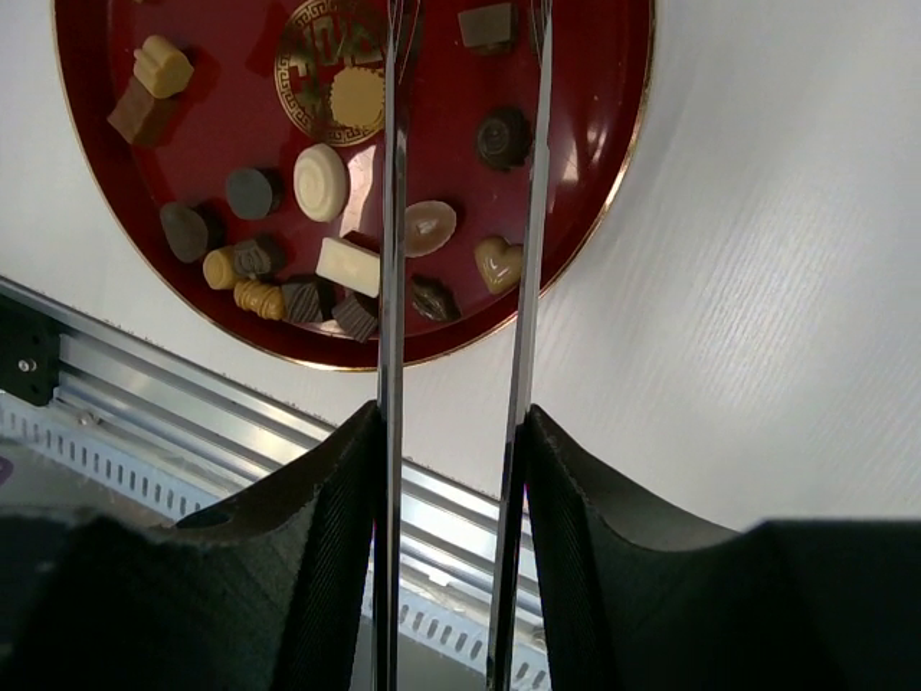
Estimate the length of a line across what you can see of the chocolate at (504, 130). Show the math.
Real size: about 2.8 cm
Edges: (504, 107), (504, 170)
Size in pixels = 170 - 107 = 63 px
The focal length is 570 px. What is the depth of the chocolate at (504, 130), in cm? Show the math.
Depth = focal length * real size / size in pixels = 570 * 2.8 / 63 = 25.3 cm
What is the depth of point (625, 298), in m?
0.28
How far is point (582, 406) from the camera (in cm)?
30.2
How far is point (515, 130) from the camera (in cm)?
25.2
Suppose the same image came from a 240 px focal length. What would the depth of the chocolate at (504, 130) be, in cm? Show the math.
Depth = focal length * real size / size in pixels = 240 * 2.8 / 63 = 10.7 cm
